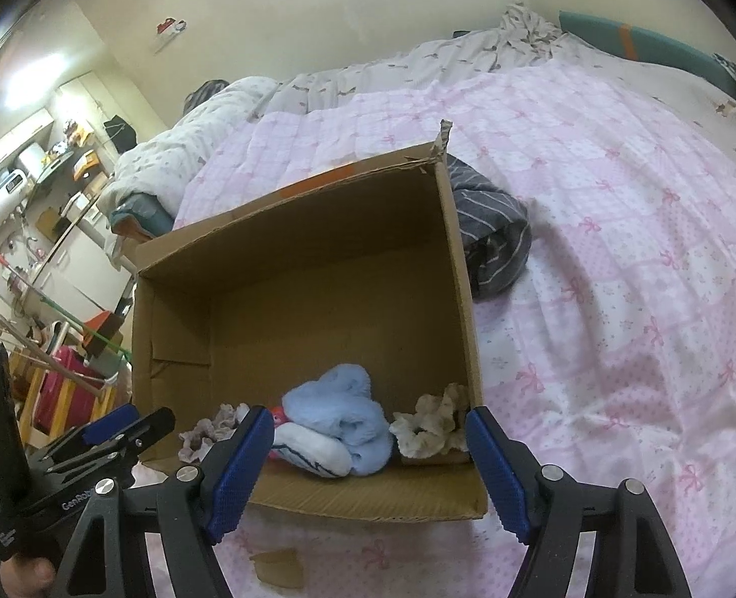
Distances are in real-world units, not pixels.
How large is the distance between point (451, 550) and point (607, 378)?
16.7cm

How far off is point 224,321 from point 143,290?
99 millimetres

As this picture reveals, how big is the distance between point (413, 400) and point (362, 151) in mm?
428

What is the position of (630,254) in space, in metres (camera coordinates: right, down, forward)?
(0.242, -0.049, 0.210)

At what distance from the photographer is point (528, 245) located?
0.24 metres

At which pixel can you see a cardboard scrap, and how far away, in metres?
[278, 566], 0.171 metres

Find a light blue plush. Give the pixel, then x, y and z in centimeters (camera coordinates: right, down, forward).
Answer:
[341, 410], at (-1.7, 7.1, 18.9)

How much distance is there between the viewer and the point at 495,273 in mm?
251

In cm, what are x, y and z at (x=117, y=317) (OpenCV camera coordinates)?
(-143.0, 6.4, 134.6)

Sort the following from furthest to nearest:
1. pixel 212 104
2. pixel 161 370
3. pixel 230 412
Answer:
pixel 212 104 > pixel 230 412 > pixel 161 370

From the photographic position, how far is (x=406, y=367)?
0.762ft

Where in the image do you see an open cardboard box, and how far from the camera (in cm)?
[303, 284], 28.6 cm

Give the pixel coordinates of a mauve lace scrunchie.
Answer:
[207,430]

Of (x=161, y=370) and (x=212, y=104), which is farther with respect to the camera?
(x=212, y=104)

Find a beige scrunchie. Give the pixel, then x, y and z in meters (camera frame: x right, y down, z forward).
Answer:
[433,425], at (0.042, 0.080, 0.183)

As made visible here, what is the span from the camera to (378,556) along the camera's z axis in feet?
0.53

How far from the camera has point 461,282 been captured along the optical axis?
0.14 metres

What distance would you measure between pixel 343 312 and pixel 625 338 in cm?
23.8

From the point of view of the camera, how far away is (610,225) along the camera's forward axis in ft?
0.78

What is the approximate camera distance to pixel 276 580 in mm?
159

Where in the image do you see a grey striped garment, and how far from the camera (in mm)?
(491, 233), 240 mm

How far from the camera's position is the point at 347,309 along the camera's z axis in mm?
264

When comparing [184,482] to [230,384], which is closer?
[184,482]
